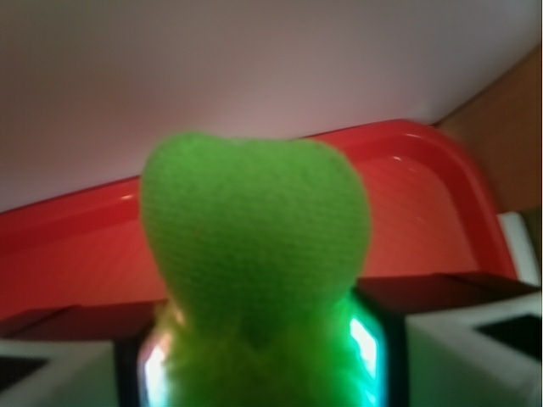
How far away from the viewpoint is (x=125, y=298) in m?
0.155

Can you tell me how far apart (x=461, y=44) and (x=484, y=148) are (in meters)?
0.087

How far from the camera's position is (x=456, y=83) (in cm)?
14.8

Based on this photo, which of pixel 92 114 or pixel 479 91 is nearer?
pixel 92 114

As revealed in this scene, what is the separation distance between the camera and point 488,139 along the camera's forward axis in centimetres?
16.7

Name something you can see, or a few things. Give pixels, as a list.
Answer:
- green animal (254,245)

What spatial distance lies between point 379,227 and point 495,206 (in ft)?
0.265

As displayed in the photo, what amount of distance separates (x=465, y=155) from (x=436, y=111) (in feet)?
0.121

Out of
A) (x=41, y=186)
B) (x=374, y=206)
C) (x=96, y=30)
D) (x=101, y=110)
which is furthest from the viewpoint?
(x=374, y=206)

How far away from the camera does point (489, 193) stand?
0.581ft

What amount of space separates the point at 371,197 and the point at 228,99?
0.384 feet

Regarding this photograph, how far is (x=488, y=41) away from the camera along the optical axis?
11.6cm

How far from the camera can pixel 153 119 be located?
116 millimetres

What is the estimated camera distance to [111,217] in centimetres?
15.8

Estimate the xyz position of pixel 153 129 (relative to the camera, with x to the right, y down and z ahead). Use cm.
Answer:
(-4.6, -3.4, 12.1)

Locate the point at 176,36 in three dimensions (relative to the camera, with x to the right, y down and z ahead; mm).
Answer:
(-24, -51, 81)

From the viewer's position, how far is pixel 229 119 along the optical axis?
131 mm

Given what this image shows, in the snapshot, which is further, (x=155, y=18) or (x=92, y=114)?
(x=92, y=114)
